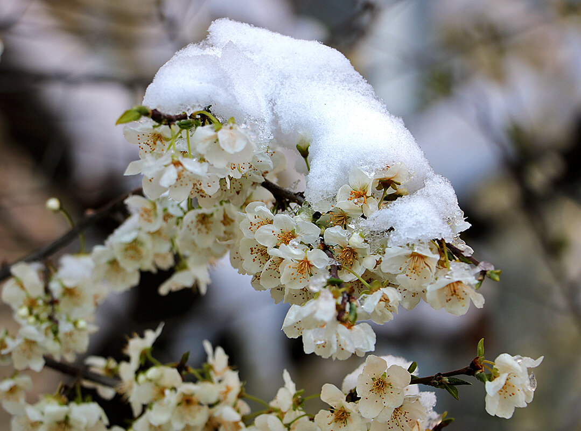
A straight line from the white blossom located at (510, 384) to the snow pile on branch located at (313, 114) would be 123 mm long.
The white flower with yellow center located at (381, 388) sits 230 mm from the camera.
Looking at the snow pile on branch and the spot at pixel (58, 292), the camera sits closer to the snow pile on branch.
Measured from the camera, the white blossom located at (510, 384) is 223 mm away.
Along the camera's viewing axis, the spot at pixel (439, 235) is 214 mm out.
